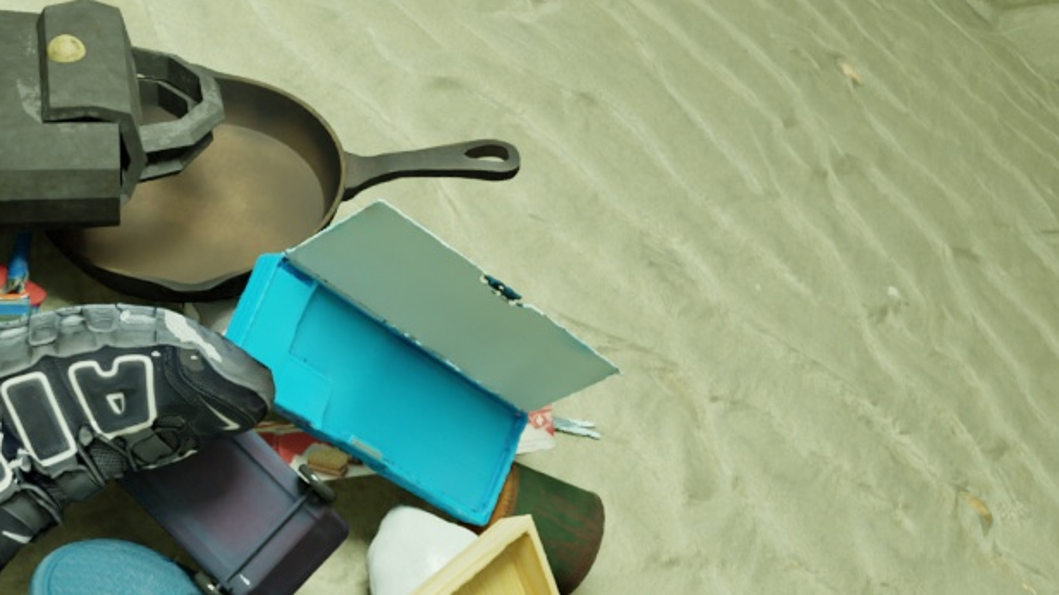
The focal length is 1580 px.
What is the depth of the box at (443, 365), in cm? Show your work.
Endpoints: (255, 267), (519, 453)
Real size ≈ 21.4 cm
Apparent size = √((519 - 255)² + (453 - 267)²) = 323 px
Depth = focal length · real size / apparent size = 1580 · 21.4 / 323 = 104.7 cm
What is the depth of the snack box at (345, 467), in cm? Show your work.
Endpoints: (271, 448), (560, 433)
Real size ≈ 21.0 cm
Apparent size = √((560 - 271)² + (448 - 433)²) = 289 px
Depth = focal length · real size / apparent size = 1580 · 21.0 / 289 = 114.8 cm
